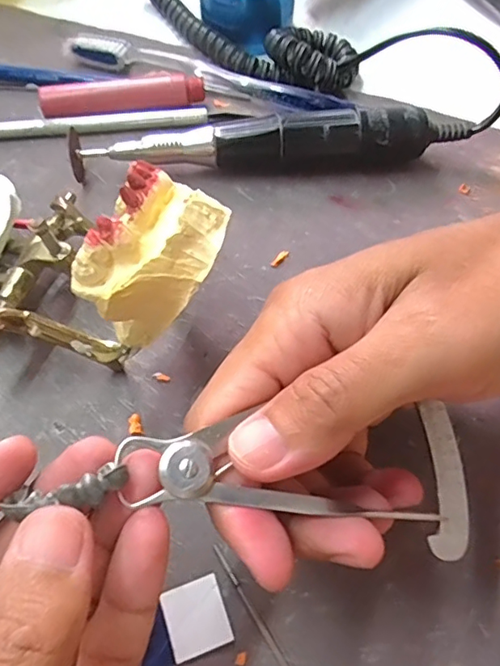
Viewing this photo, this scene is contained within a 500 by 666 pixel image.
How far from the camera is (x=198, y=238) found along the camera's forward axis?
15.8 cm

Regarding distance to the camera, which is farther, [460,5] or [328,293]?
[460,5]

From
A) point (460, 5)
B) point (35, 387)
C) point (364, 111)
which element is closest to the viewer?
point (35, 387)

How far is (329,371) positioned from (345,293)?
23 millimetres

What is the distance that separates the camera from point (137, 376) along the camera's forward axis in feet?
0.70

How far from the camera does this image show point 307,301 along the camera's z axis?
0.14 meters

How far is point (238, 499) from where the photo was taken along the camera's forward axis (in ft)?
0.44

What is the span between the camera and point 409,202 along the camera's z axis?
0.27m

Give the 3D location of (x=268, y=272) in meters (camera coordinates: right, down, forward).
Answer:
(0.008, -0.028, 0.241)

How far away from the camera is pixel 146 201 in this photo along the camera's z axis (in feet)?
0.52

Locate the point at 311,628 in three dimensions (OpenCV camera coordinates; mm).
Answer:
(20, 96, 170)

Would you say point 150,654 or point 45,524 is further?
point 150,654

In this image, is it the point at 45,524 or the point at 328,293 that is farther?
the point at 328,293

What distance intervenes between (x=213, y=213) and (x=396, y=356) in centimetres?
7.5

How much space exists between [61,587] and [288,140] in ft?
0.70

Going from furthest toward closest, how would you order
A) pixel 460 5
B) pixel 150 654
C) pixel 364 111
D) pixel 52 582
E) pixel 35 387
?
pixel 460 5 → pixel 364 111 → pixel 35 387 → pixel 150 654 → pixel 52 582

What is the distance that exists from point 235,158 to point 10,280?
12.2 cm

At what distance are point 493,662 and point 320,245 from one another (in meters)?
0.17

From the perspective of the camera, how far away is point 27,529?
0.11 m

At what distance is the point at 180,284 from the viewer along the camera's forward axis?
0.529 ft

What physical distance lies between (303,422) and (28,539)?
0.07 metres

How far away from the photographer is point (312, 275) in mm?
148

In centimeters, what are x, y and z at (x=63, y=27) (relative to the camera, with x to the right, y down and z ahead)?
(-11.9, -19.5, 33.5)
